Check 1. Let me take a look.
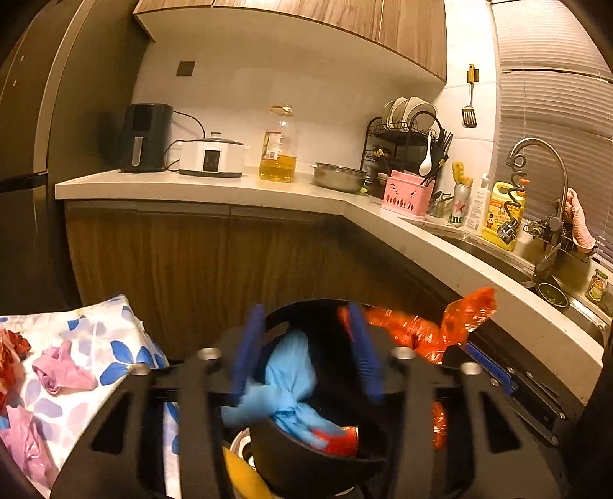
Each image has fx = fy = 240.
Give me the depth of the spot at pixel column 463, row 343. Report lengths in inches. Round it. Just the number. 5
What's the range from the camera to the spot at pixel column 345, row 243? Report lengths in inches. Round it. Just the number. 30
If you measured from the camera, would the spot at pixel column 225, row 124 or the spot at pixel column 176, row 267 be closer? spot at pixel column 176, row 267
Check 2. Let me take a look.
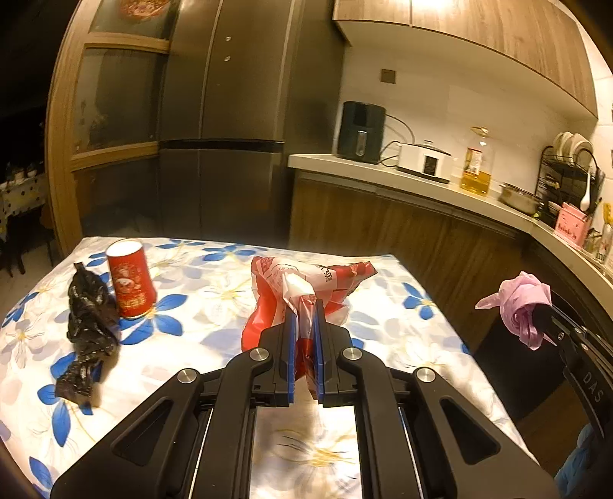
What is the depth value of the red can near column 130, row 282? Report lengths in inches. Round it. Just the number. 9
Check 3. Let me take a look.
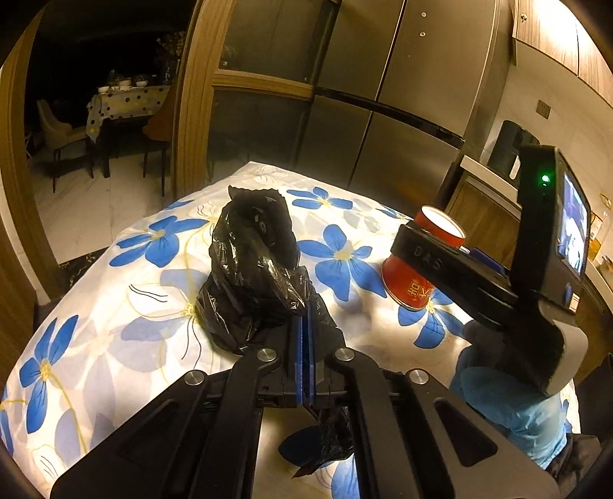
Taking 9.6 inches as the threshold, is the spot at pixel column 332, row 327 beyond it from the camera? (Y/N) N
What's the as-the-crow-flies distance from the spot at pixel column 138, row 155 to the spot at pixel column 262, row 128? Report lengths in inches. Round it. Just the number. 72
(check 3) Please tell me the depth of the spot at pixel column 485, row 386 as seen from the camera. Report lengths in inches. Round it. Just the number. 4
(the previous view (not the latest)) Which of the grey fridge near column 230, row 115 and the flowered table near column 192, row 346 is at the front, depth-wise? flowered table
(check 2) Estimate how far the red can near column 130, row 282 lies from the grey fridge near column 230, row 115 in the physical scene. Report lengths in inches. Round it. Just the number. 30
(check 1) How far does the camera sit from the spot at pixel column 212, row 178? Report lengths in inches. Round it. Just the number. 30
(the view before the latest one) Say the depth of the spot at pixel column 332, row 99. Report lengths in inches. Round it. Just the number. 43
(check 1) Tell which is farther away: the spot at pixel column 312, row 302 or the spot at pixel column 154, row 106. spot at pixel column 154, row 106
